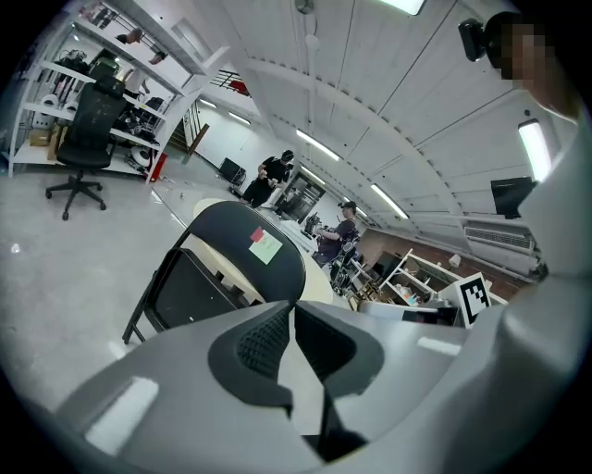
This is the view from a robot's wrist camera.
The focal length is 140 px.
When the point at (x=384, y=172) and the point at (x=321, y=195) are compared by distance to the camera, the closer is the point at (x=384, y=172).
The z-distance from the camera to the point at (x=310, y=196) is 523 cm.
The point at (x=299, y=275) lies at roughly 40 cm from the camera.
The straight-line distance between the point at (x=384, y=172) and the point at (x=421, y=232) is 242 cm.
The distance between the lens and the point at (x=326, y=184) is 507 cm.
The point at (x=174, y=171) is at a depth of 247 cm.
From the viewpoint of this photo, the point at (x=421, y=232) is 339 cm away.
